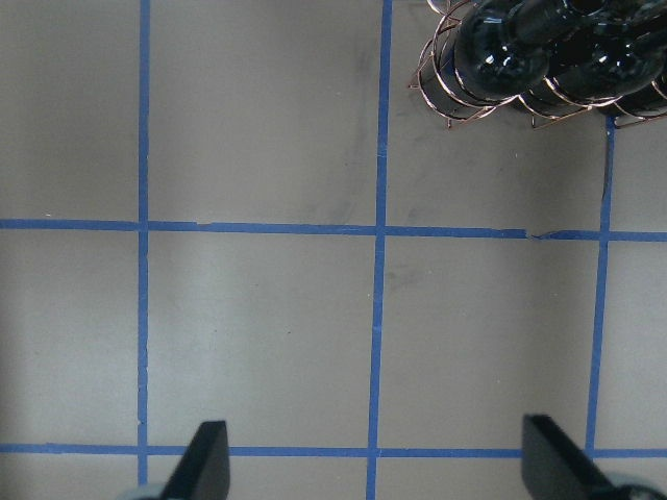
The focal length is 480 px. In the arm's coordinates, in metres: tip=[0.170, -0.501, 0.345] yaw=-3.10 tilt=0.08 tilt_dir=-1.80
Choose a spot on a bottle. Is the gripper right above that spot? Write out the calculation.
Bottle: at (496, 59)
Where the gripper would land: (341, 300)
Error right in the image: about 0.104 m
Error up in the image: about 0.184 m
Image right, in the arm's axes = (cos(yaw), sin(yaw)) = (cos(-3.10), sin(-3.10)) = (-0.999, -0.042)
Image up, in the arm's axes = (-sin(yaw), cos(yaw)) = (0.042, -0.999)
Move = error right * image right + error up * image up = 0.104 * (-0.999, -0.042) + 0.184 * (0.042, -0.999) = (-0.096, -0.188) m
Target = tip + move = (0.170, -0.501) + (-0.096, -0.188) = (0.074, -0.689) m
Distance to move = sqrt((-0.096)^2 + (-0.188)^2) = 0.211 m
Lined up (within 0.02 m)? 0.211 >= 0.02, so no
